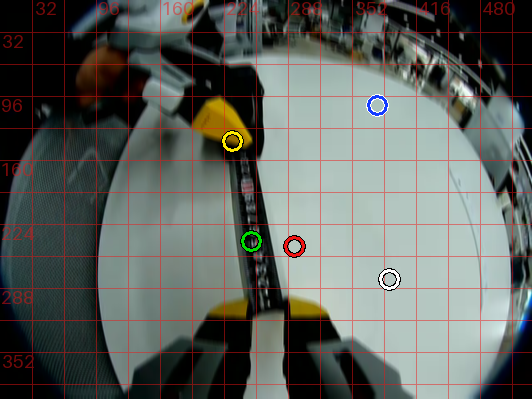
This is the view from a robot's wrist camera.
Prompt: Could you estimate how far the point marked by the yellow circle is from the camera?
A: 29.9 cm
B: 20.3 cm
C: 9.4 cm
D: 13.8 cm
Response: D

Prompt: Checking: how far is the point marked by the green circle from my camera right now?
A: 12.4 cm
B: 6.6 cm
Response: A

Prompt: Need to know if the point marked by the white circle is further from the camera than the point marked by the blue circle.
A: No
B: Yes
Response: A

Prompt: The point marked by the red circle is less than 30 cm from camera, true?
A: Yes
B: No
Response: A

